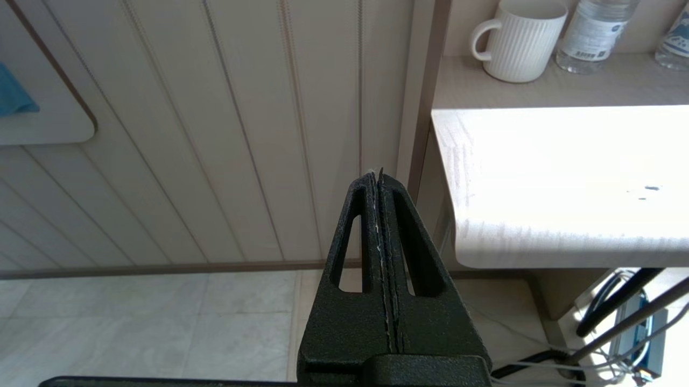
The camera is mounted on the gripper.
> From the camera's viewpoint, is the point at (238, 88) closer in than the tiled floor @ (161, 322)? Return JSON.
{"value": true}
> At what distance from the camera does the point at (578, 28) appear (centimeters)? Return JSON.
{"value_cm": 48.7}
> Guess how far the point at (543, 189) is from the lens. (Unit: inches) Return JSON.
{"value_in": 15.0}
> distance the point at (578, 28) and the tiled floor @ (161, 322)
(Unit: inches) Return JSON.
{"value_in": 46.0}
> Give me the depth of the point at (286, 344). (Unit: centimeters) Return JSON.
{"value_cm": 95.1}
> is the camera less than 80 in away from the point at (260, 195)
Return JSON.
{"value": true}
